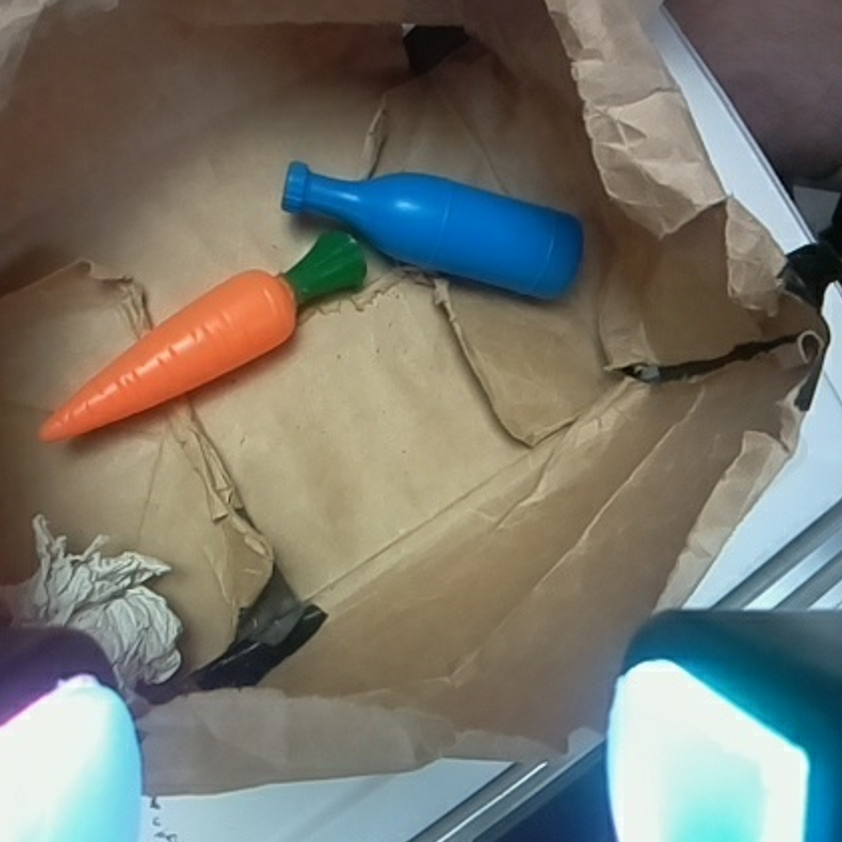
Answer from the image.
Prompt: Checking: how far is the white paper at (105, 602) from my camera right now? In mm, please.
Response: About 202 millimeters

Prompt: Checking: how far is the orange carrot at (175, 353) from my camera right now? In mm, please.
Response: About 221 millimeters

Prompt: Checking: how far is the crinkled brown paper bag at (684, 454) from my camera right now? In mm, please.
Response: About 170 millimeters

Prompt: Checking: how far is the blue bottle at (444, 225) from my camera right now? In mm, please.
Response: About 234 millimeters

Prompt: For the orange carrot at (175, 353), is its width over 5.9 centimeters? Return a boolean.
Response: False

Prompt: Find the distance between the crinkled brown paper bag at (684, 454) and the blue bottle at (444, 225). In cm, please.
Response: About 11.6 centimeters

